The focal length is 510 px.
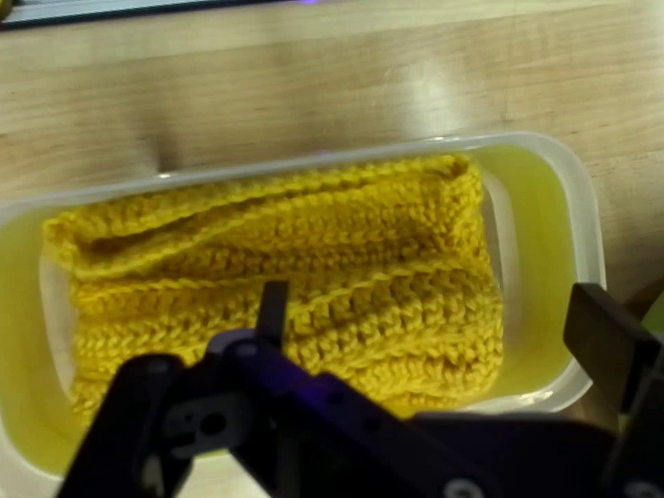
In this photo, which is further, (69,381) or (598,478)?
(69,381)

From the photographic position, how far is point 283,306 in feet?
0.451

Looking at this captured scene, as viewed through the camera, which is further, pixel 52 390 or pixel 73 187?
pixel 73 187

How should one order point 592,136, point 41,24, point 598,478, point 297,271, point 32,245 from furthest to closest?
1. point 592,136
2. point 41,24
3. point 32,245
4. point 297,271
5. point 598,478

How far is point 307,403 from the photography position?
89 millimetres

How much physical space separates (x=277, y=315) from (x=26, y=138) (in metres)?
0.181

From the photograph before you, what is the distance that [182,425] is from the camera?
108 mm

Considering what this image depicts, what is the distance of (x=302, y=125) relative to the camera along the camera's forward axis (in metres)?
0.252

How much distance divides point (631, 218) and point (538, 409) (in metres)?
0.130

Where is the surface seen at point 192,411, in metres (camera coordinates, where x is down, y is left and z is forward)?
(0.035, 0.030, 0.109)

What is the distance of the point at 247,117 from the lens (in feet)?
0.818

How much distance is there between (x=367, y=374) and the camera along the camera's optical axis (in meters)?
0.188

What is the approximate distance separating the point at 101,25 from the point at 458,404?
0.235m

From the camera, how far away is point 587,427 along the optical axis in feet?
0.309

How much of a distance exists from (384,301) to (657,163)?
7.64 inches

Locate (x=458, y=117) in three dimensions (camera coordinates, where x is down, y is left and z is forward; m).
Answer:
(-0.067, -0.065, 0.259)

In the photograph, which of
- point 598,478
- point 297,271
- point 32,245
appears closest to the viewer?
point 598,478

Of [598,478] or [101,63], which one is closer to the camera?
[598,478]

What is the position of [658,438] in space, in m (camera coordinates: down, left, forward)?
(0.031, -0.053, 0.081)

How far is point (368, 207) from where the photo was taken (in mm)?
204

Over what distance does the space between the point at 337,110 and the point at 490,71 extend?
0.082m

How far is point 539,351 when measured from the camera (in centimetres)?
23.4
